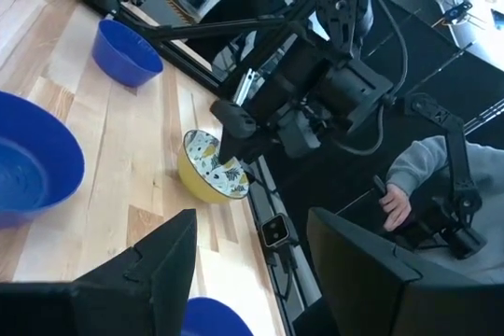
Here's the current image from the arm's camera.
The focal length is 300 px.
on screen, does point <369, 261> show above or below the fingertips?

Below

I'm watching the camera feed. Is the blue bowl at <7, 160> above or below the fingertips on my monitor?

Above

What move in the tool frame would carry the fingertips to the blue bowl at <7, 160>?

Left by 0.212 meters, down by 0.028 meters and forward by 0.162 meters

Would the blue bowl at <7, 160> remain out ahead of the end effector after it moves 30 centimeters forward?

No

